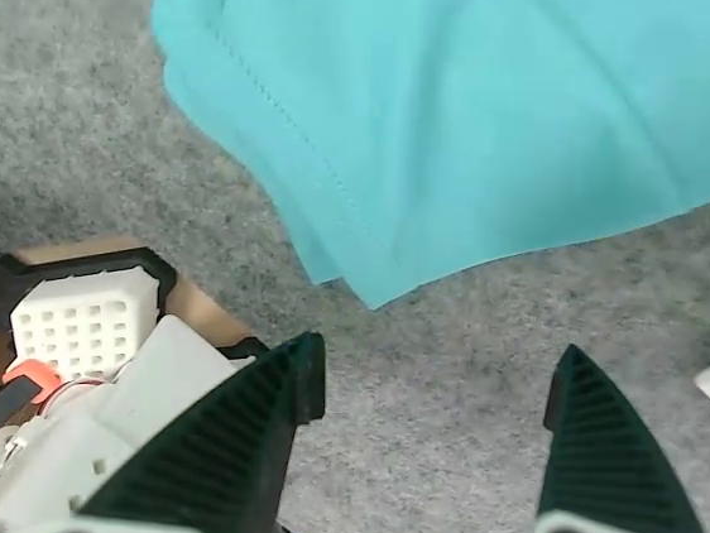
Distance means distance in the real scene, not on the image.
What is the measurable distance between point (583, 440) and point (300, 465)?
193 millimetres

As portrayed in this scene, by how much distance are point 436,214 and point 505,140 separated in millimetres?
30

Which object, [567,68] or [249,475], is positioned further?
[567,68]

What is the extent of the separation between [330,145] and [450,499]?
176mm

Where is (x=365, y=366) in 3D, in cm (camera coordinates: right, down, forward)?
(0.4, 3.9, 22.3)

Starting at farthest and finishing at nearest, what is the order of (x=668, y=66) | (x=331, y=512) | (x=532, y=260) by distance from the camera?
(x=331, y=512) > (x=532, y=260) > (x=668, y=66)

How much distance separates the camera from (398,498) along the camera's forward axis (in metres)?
0.268

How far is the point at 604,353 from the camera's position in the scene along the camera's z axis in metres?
0.201

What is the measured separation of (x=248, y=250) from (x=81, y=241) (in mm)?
64

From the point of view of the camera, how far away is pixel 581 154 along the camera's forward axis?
0.527 feet

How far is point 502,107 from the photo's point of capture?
156 mm

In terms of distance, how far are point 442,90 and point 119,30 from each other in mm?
93

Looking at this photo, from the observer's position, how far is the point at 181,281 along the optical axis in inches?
8.42

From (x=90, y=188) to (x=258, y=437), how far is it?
134mm

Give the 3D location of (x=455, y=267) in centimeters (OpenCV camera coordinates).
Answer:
(3.3, 0.0, 18.8)

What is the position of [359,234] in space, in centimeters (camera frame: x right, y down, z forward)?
(0.1, -1.0, 18.6)

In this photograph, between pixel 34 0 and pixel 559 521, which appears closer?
pixel 559 521

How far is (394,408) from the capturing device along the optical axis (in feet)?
0.768

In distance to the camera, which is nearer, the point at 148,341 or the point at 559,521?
the point at 559,521

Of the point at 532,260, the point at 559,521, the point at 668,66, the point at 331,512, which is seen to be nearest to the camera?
the point at 559,521

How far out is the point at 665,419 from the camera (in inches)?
8.43

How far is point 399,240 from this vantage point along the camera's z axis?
185 millimetres

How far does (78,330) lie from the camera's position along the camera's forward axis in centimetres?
21.5
